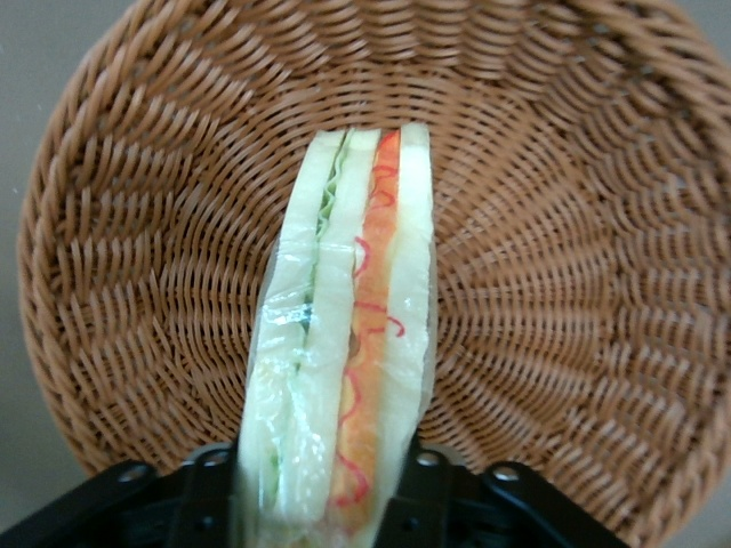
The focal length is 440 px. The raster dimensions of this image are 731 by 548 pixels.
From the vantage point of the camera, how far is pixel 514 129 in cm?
19.4

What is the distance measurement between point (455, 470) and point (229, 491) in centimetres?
5.5

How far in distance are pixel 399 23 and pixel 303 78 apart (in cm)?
4.8

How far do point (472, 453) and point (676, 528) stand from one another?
0.088 meters

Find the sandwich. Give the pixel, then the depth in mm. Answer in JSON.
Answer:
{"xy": [342, 344], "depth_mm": 123}

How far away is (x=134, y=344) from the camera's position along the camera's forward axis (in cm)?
21.0

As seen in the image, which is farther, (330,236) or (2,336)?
(2,336)

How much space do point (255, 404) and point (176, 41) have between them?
0.131 m

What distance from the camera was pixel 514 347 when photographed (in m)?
0.213

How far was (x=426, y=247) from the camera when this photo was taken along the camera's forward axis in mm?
133

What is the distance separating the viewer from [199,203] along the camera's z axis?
20.8 centimetres

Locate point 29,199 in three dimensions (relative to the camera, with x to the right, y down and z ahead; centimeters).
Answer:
(-13.0, -3.1, 16.8)

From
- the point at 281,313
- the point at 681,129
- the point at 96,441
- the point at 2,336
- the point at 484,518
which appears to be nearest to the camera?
the point at 484,518

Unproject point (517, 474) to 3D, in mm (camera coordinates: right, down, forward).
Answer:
(36, 47, 106)

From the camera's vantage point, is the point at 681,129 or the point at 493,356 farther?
the point at 493,356

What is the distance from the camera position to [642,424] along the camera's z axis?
194mm

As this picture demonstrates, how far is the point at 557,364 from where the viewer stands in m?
0.214

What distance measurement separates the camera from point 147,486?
0.107 meters
